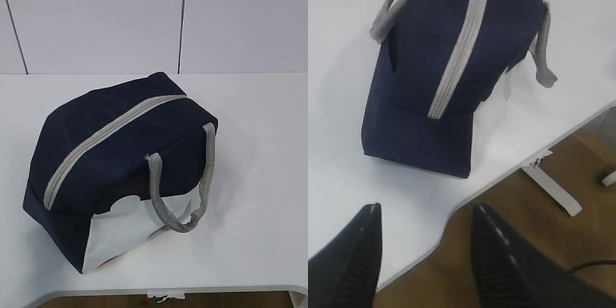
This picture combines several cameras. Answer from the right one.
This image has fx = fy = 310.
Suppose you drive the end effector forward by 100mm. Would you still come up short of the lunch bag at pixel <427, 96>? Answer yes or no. Yes
